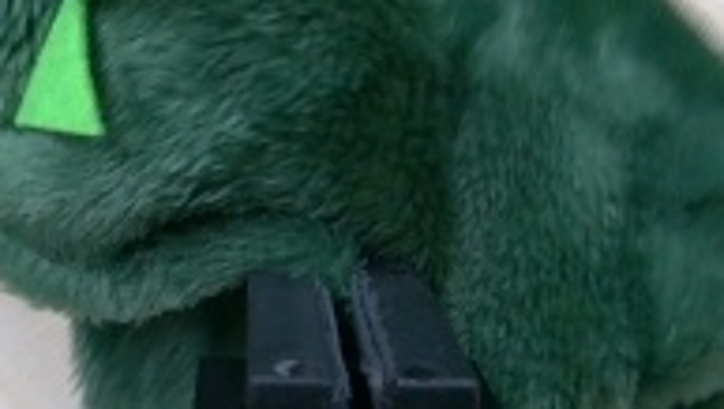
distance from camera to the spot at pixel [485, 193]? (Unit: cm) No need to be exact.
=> 11 centimetres
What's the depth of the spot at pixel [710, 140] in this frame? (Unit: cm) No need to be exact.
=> 13 centimetres
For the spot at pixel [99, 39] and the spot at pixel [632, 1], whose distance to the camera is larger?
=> the spot at pixel [632, 1]
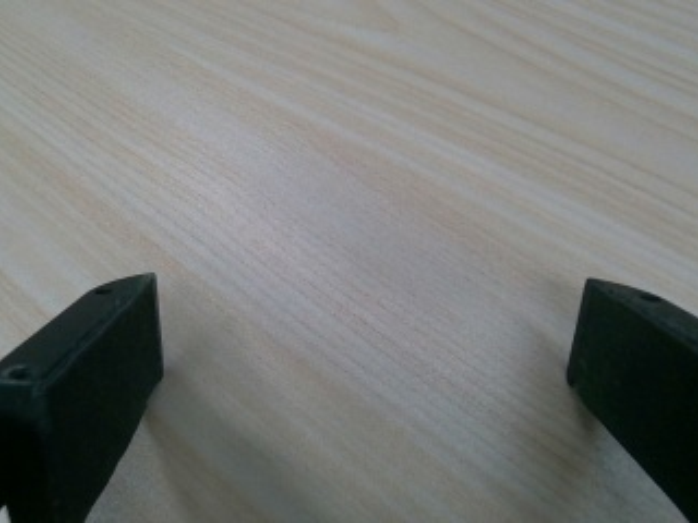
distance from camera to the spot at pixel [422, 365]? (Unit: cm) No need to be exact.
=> 10 centimetres
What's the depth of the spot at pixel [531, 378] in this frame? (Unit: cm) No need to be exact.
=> 10 centimetres
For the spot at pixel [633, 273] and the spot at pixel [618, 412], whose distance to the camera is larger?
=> the spot at pixel [633, 273]
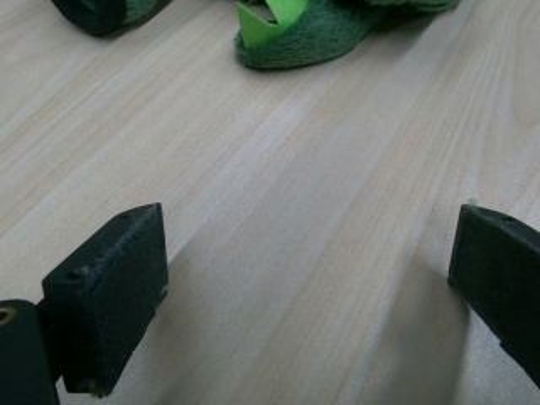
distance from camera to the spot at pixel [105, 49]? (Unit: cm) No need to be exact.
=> 15 centimetres
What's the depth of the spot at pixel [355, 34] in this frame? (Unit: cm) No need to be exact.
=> 14 centimetres
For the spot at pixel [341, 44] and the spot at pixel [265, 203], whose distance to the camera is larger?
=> the spot at pixel [341, 44]
